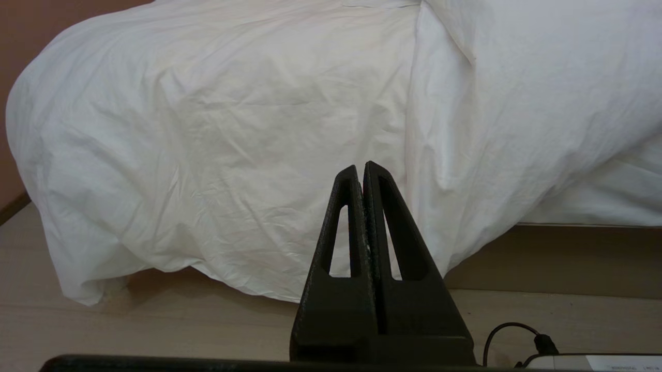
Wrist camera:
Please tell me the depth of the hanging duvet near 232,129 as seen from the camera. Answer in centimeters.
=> Around 52.3 centimeters.
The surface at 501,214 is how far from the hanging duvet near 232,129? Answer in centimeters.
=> Around 40.7 centimeters, point to point.
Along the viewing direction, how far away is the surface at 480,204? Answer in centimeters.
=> Estimated at 43.9 centimeters.
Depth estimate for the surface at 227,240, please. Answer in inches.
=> 23.4 inches from the camera.
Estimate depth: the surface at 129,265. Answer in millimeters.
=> Close to 671 millimeters.
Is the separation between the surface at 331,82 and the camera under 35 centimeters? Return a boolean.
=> False
